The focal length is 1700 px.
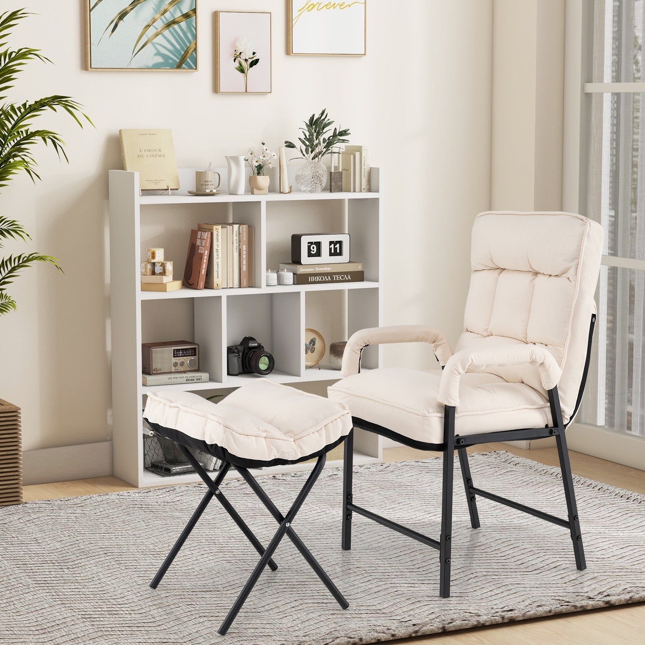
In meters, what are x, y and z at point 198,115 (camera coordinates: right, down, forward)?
(-0.53, -0.88, 7.24)

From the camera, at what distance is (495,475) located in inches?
273

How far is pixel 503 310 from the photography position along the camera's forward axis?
220 inches

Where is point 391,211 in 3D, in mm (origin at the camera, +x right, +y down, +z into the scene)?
(323, -521, 7997)

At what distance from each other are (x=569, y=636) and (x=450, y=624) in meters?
0.31

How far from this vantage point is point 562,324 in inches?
205

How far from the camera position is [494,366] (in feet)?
17.2

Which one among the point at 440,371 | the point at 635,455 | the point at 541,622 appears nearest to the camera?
the point at 541,622

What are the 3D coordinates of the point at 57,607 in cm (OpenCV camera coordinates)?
(-73, 78, 467)

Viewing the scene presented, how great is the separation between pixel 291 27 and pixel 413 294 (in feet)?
4.79

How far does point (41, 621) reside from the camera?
451 centimetres

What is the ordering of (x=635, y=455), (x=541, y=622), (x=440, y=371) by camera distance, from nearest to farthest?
(x=541, y=622), (x=440, y=371), (x=635, y=455)

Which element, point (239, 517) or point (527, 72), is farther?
point (527, 72)

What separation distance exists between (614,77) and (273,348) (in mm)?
1911

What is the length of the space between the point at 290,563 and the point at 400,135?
10.5 feet

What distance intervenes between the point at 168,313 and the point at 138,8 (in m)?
1.30

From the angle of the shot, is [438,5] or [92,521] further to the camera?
[438,5]

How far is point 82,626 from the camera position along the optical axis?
4448mm

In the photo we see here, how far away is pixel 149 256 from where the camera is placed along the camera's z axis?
6.82 metres

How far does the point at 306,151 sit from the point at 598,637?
348cm

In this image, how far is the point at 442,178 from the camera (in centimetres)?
815

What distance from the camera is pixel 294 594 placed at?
4.80 meters

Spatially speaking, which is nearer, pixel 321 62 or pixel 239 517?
pixel 239 517
